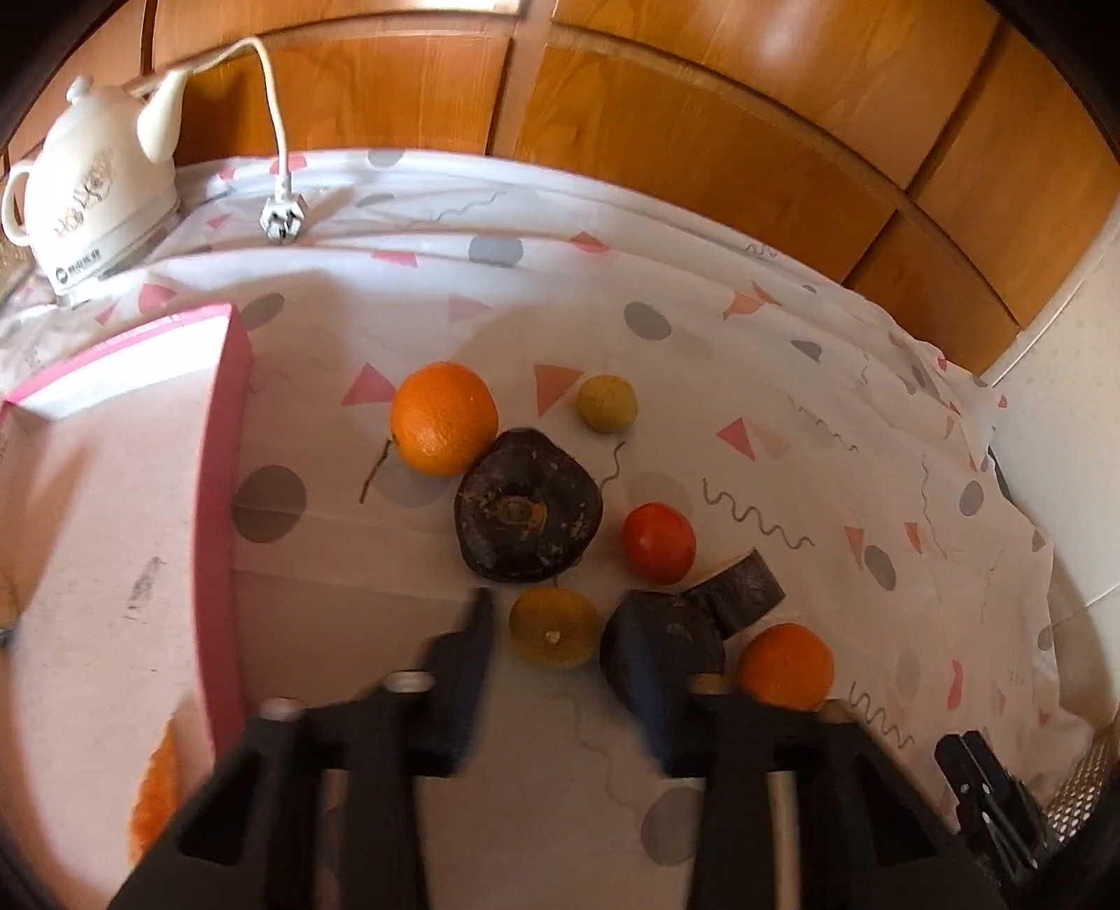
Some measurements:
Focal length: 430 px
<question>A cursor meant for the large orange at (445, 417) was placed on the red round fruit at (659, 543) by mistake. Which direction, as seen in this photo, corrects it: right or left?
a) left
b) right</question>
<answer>a) left</answer>
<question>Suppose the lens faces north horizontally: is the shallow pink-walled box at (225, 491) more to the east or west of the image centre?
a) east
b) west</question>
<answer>b) west</answer>
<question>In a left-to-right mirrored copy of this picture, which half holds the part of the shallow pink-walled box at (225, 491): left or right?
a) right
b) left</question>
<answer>a) right</answer>
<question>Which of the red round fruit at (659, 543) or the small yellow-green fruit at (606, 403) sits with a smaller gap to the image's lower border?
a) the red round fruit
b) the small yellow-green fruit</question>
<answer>a) the red round fruit</answer>
